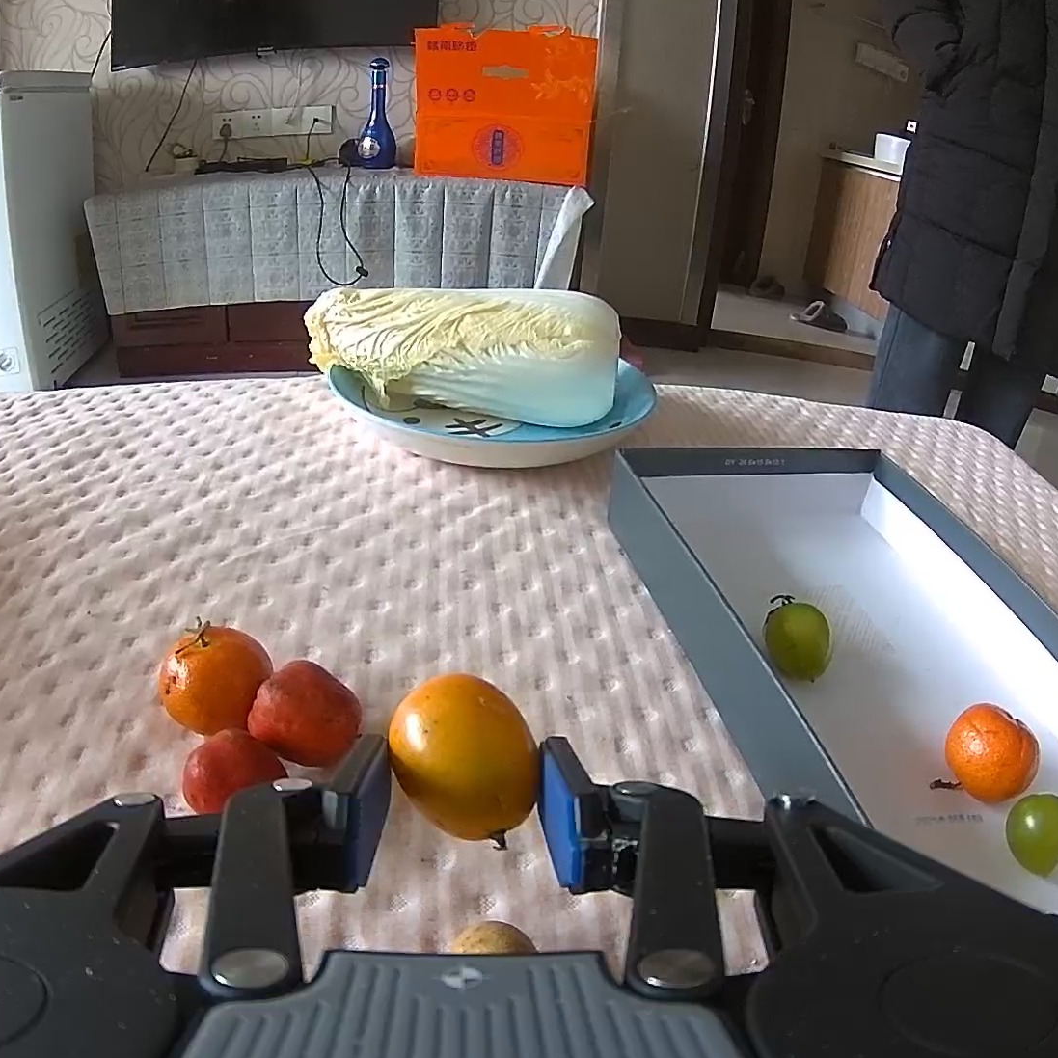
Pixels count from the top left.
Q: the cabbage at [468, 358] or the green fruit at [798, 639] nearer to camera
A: That's the green fruit.
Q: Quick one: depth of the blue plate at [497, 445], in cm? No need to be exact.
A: It's about 36 centimetres away.
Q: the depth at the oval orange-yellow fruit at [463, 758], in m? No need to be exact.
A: The camera is 0.14 metres from the oval orange-yellow fruit at [463, 758].
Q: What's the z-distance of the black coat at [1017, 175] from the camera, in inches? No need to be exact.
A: 30 inches, roughly.
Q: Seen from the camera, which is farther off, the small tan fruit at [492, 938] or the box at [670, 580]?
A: Farther: the box
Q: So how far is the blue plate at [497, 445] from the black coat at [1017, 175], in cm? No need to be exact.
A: It comes to 115 centimetres.
